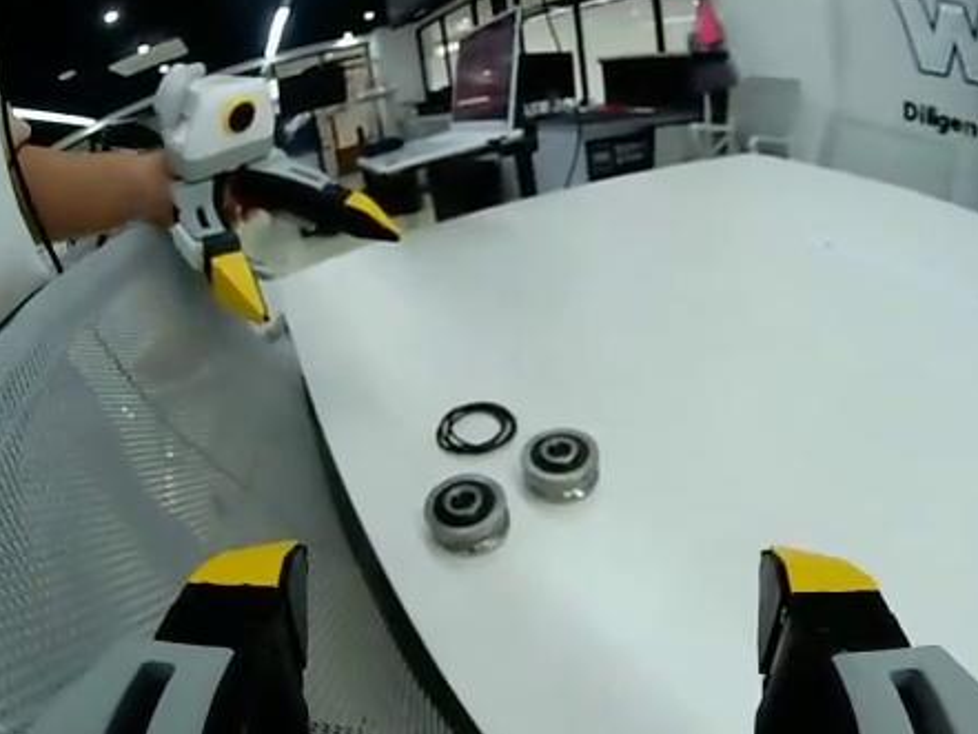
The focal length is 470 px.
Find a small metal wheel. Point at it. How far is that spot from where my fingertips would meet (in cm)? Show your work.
Where the fingertips would meet: pixel (548, 531), depth ≈ 12.5 cm
Small metal wheel: pixel (559, 457), depth ≈ 24.2 cm
Forward = object depth − fingertip depth = 24.2 − 12.5 = 11.7 cm
Right of the fingertips ≈ 1.0 cm
Down from the fingertips ≈ 1.3 cm
Straight-line distance = √(forward² + right² + down²) = √(11.7² + 1.0² + 1.3²) = 11.8 cm
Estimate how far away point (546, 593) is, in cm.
18.8
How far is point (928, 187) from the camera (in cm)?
82.5
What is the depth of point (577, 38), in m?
3.470
